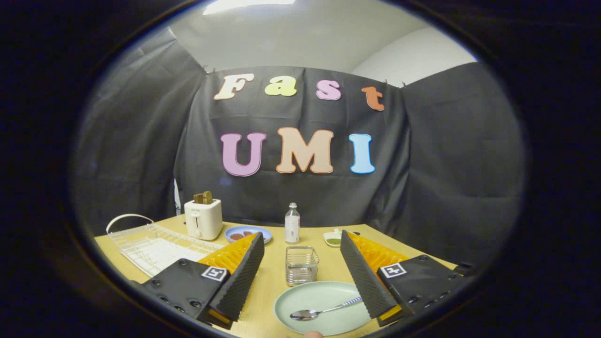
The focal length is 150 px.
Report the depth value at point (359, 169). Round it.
The depth is 101 centimeters.

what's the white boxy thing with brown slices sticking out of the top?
a toaster with bread in it

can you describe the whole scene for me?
two black and orange gripper jaws reach over a light wooden table set with a toaster, a bottle, a wire basket and some plates, one with a spoon on it. black cloth hangs around the table, and colorful letters on it spell out "fast umi".

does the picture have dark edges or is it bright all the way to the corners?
dark edges, black in the corners

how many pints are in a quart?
two pints

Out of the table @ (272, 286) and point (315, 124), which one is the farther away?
Point (315, 124) is farther.

